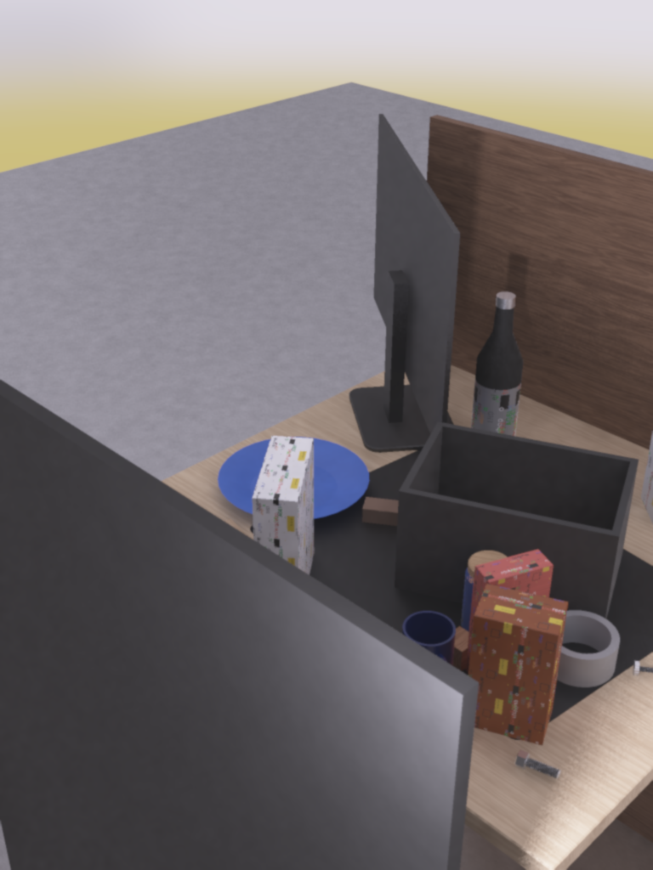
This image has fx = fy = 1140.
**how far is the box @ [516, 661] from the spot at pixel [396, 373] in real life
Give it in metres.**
0.75 metres.

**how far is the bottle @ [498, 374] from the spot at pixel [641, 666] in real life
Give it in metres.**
0.54 metres.

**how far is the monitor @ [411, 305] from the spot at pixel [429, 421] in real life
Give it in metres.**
0.21 metres.

